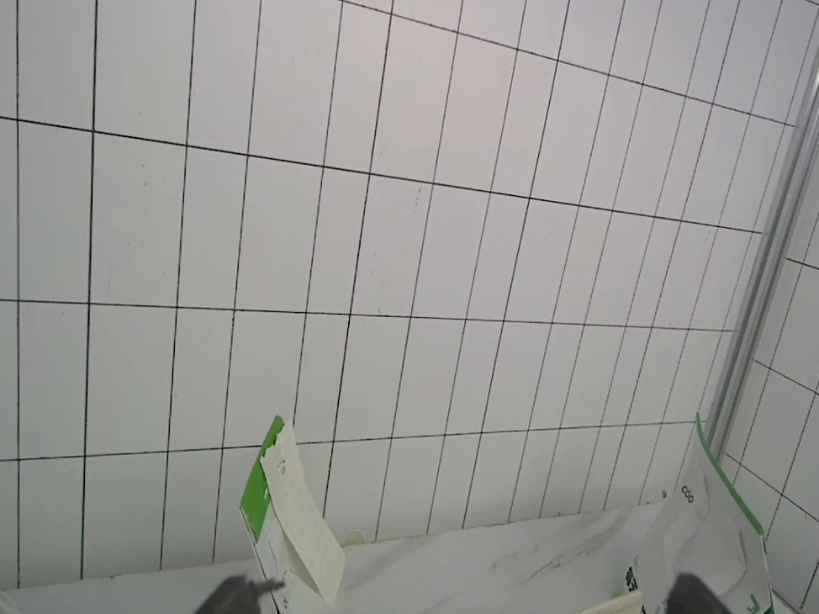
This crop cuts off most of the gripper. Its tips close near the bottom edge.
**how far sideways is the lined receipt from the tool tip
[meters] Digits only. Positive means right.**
-0.117

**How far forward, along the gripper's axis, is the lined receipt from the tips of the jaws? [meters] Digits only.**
0.268

